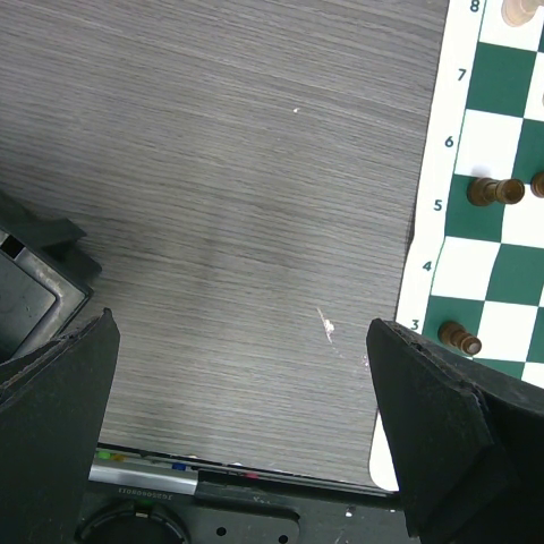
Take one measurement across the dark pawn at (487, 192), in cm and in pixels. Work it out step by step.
True span ≈ 3.2 cm
Endpoints: (467, 192), (524, 192)
Span in pixels = 524 - 467 = 57 px
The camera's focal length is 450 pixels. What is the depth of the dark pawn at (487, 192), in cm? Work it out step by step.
Distance = focal length · true span / span in pixels = 450 · 3.2 / 57 = 25.3 cm
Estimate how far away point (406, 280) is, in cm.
26.8
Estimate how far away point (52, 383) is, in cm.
9.8
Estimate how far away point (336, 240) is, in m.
0.261
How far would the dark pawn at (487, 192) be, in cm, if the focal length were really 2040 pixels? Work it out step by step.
Distance = focal length · true span / span in pixels = 2040 · 3.2 / 57 = 114.5 cm
